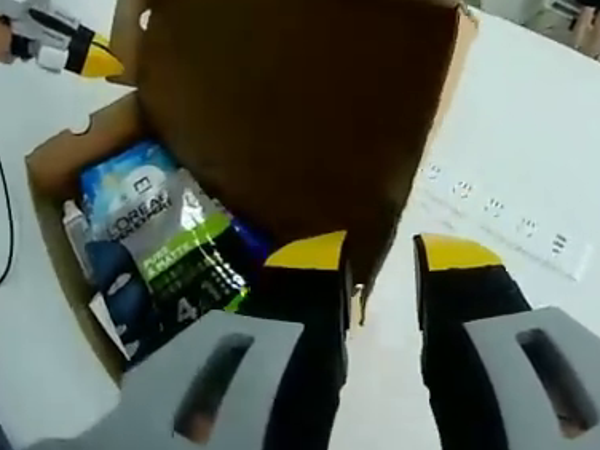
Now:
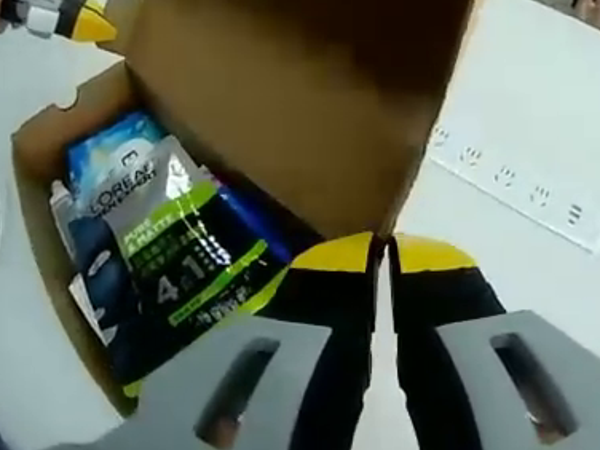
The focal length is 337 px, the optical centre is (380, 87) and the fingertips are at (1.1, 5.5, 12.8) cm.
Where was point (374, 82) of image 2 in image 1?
[363, 133]
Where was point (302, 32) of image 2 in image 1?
[298, 81]
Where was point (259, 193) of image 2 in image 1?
[264, 223]
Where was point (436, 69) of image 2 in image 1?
[415, 129]
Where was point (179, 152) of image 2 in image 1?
[192, 185]
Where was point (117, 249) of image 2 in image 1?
[137, 273]
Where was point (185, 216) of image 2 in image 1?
[201, 244]
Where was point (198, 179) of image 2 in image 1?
[211, 211]
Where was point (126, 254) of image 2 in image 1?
[146, 277]
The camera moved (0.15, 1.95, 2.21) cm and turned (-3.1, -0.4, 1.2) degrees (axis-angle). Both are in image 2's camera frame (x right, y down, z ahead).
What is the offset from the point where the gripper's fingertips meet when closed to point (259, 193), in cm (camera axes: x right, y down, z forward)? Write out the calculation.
Match in image 1: (264, 223)
Lens distortion: too large to triangulate
Depth by eye ≈ 17.9 cm
Right of the camera ≈ -7.0 cm
Down from the camera ≈ 6.2 cm
Offset = (right, down, depth) - fingertips = (-7.0, 6.2, 17.9) - (1.1, 5.5, 12.8) = (-8.1, 0.7, 5.1) cm
Would the fingertips close on that exact spot? no
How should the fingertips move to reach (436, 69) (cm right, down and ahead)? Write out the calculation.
Match in image 1: (415, 129)
Lens distortion: small
Corrected for the turn = (415, 129) rotated by (3.1, 0.4, -1.2) degrees = (418, 110)
Parallax in y = 110 - 69 = 41 px
Pixels from centre = 110 - 87 = 23 px
Depth = (focal length · move down - pixels from centre · move ahead) / parallax = (337 · 1.95 - 23 · 2.21) / 41 = (657.15 - 50.83) / 41 = 606.32 / 41 = 14.8 cm
Right of the camera = (x - centre x) · depth / focal length = (436 - 380) · 14.8 / 337 = 2.5 cm
Down from the camera = (y - centre y) · depth / focal length = (69 - 87) · 14.8 / 337 = -0.8 cm
Offset = (right, down, depth) - fingertips = (2.5, -0.8, 14.8) - (1.1, 5.5, 12.8) = (1.4, -6.3, 2.0) cm
Would the fingertips close on that exact spot? no
